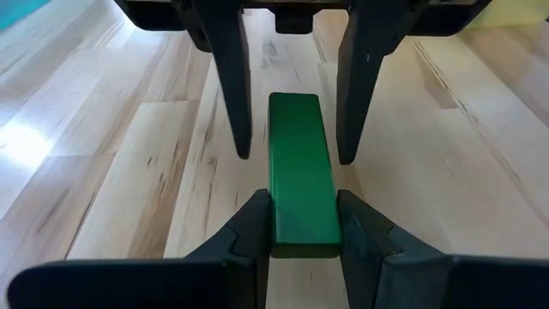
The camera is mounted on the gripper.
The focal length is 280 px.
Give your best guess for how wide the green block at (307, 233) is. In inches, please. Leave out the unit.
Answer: 0.9
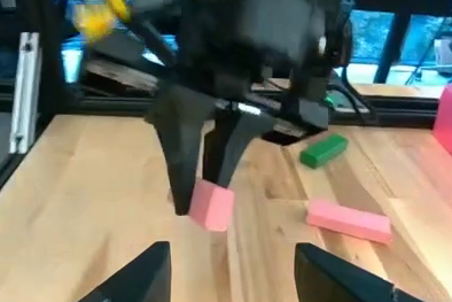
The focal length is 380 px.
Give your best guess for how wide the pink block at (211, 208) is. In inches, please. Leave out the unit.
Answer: 1.0
